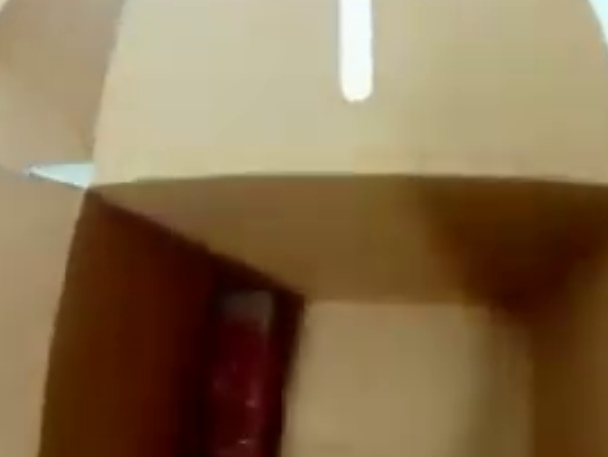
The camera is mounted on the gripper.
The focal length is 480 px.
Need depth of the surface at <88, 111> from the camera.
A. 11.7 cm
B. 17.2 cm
B.

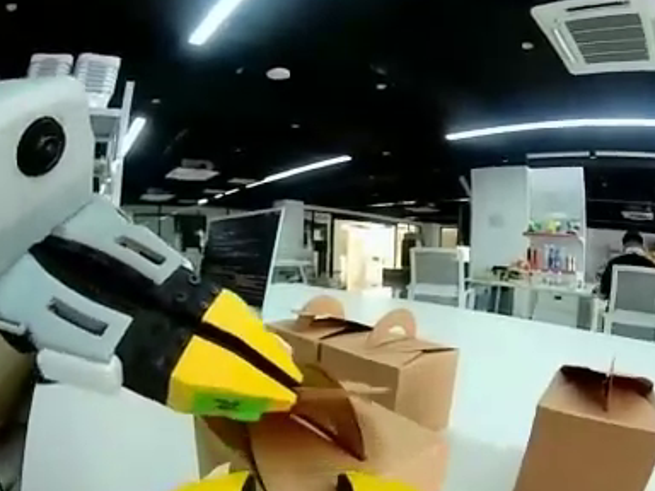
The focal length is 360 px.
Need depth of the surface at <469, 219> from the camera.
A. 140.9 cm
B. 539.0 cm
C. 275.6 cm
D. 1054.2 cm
B.

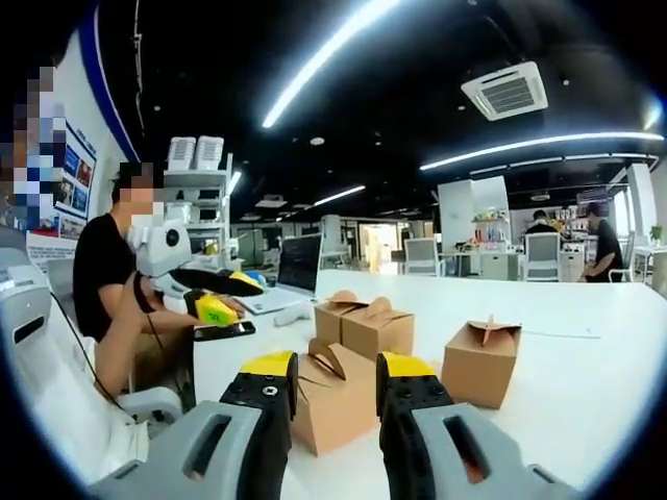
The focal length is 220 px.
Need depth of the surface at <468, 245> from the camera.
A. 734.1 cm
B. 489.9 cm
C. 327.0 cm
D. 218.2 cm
C.

